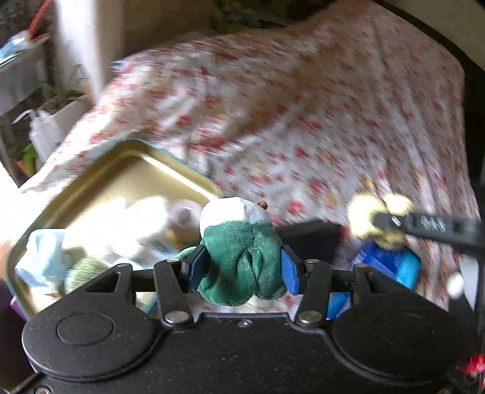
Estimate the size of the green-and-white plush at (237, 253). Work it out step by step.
Real span ≈ 6.8 cm
Endpoints: (232, 197), (243, 303)
Apparent span = √((243 - 232)² + (303 - 197)²) = 107 px
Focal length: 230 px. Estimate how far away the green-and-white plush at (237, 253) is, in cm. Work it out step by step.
Depth = focal length × real span / apparent span = 230 × 6.8 / 107 = 14.6 cm
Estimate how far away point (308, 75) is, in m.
0.496
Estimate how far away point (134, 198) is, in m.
0.298
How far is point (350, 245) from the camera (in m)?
0.319
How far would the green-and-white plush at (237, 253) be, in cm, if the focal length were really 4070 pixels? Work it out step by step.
Depth = focal length × real span / apparent span = 4070 × 6.8 / 107 = 258.7 cm
